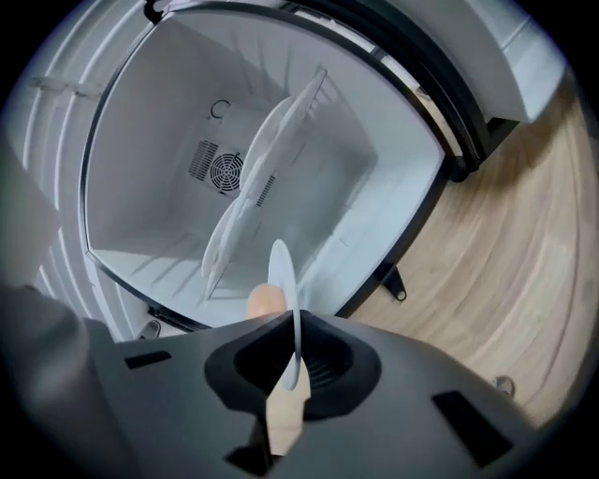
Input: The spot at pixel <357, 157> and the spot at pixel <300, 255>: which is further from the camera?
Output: The spot at pixel <300, 255>
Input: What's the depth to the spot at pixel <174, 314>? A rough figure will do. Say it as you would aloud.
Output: Sixteen centimetres
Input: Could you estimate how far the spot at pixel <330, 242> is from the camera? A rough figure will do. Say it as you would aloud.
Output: Twenty-seven centimetres
